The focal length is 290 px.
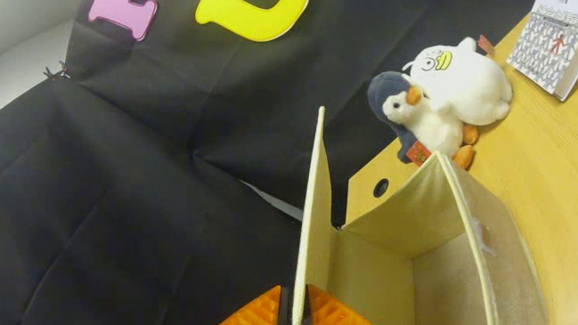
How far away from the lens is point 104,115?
79.7 centimetres

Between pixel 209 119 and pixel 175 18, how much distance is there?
377mm

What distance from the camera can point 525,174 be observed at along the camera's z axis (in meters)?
0.331

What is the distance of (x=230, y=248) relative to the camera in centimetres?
77.7

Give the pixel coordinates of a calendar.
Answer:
[558,42]

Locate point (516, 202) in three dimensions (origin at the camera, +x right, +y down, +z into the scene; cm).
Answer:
(34.5, 6.9, 33.0)

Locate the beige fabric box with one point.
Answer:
(483,269)

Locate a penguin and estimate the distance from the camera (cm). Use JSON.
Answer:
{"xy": [420, 117], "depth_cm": 43.1}

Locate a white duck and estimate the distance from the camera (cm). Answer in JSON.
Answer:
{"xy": [465, 82], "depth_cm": 39.5}

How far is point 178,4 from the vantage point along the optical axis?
0.637m

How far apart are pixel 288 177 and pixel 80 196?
65.1 centimetres

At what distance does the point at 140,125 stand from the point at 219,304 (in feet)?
2.235

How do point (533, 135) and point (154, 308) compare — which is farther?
point (154, 308)

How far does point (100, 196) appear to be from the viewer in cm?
64.4

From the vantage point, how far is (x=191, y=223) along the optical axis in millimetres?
760

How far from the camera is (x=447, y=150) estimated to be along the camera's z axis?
0.436 metres

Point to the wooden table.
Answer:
[554, 144]

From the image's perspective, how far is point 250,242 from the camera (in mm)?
832

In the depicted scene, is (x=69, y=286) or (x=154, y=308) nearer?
(x=69, y=286)

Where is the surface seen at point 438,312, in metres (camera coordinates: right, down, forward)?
(0.208, 0.241, 0.306)

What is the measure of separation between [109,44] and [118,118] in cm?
29.8

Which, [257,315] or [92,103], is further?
[92,103]
